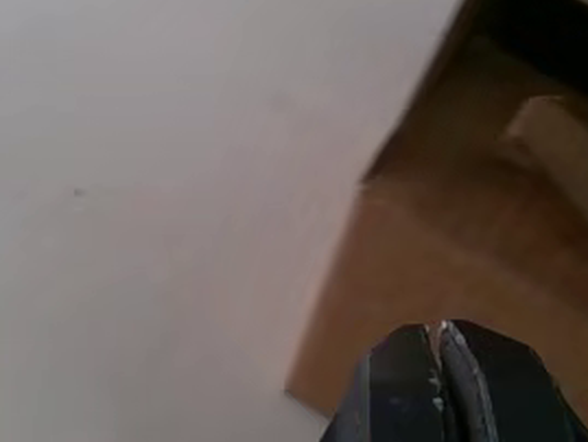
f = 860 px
Q: Can you tell how far pixel (584, 178) is from the camera (millimeters)? Just the number.
A: 137
Q: From where this photo was taken, how far away is pixel (396, 198) (millimeters)? Just the number.
A: 137
Q: Quick one: depth of pixel (112, 178) (millimeters)? Just the number.
A: 219
Q: Guess how far pixel (390, 355) is from the lens. Answer in millimeters. Just the number.
A: 80
Q: What's the depth to pixel (442, 287) (millimeters)? Just the number.
A: 142
Q: Work out how far pixel (514, 128) is from the camera's viewpoint. Answer in millimeters. Just the number.
A: 136
Q: How far away does pixel (285, 359) sit from the point where this was shot (millimeters)? Just the number.
A: 192
Q: How far does pixel (285, 359) sit from pixel (112, 178) (millimeters)? Just the number.
A: 65
